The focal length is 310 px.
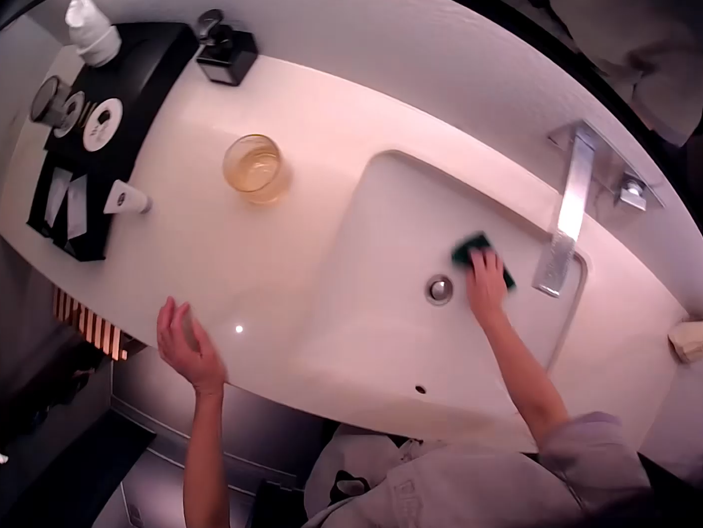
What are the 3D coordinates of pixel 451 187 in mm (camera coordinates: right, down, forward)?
(183, -144, 536)

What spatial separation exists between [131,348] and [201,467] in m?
0.673

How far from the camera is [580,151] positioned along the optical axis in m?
0.272

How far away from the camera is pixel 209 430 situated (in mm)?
346

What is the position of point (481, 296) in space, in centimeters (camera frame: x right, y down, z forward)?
(23.4, 5.7, 51.5)

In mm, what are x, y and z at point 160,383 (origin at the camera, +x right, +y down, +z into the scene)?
(-984, 569, 1240)

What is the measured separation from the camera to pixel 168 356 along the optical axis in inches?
15.00

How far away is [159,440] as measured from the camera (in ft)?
4.098

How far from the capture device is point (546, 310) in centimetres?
51.2

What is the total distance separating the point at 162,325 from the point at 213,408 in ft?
0.467

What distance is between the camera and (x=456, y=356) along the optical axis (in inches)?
22.53

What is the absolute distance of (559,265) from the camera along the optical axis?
27.5 cm

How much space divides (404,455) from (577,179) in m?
0.459

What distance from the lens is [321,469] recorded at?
43.3cm

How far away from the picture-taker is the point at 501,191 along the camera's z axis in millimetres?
430
